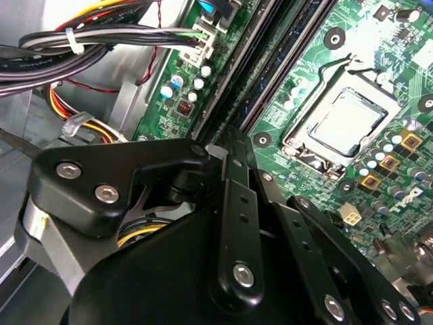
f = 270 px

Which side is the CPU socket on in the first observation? Right.
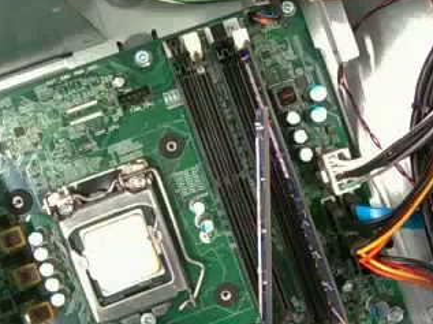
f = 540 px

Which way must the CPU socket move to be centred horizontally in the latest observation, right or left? Right.
